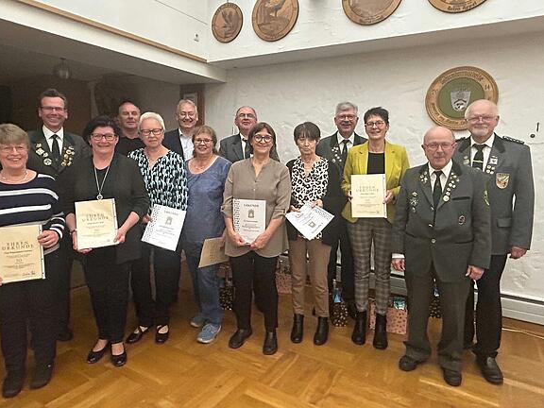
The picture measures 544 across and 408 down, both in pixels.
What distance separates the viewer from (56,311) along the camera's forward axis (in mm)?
2064

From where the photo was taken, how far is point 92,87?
534cm

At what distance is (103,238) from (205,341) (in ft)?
3.45

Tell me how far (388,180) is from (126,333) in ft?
7.09

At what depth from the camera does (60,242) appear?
203 cm

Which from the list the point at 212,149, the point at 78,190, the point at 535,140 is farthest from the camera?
the point at 535,140

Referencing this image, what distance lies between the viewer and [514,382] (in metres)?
2.27

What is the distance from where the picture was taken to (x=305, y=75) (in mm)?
3902

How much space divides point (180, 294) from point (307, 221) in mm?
1760

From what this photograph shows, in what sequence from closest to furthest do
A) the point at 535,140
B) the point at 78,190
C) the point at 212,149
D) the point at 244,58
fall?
the point at 78,190 → the point at 212,149 → the point at 535,140 → the point at 244,58

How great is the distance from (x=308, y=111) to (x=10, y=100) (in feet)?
18.1

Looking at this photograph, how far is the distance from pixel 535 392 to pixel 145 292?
2.46 meters

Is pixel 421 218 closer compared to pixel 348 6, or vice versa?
pixel 421 218

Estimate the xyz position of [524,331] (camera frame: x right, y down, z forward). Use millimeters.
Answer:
(1974, 995, 2966)

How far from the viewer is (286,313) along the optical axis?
10.2 ft

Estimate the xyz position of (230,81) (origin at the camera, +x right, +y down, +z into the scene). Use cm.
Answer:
(-50, -147, 438)

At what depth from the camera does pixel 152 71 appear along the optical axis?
152 inches

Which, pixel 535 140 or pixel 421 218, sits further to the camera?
pixel 535 140

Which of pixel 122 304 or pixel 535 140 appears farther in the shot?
pixel 535 140

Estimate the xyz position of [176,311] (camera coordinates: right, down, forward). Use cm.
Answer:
(-82, 92, 310)

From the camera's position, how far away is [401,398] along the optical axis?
2.07 metres

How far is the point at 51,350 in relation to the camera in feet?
6.84

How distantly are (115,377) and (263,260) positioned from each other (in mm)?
1132
